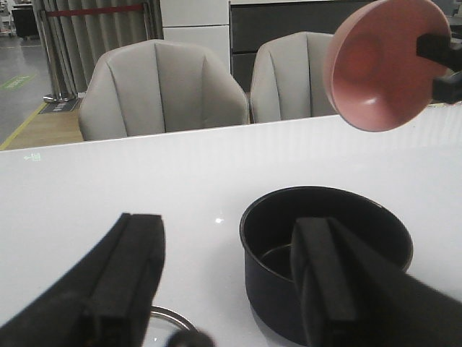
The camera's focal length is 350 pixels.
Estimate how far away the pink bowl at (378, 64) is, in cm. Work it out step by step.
Actual span ≈ 12.2 cm
Edges: (325, 65), (441, 65)
Apparent span = 441 − 325 = 116 px
Distance = focal length × actual span ÷ apparent span = 350 × 12.2 ÷ 116 = 36.8 cm
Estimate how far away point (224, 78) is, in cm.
104.6
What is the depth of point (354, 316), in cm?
7.3
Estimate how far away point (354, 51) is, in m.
0.381
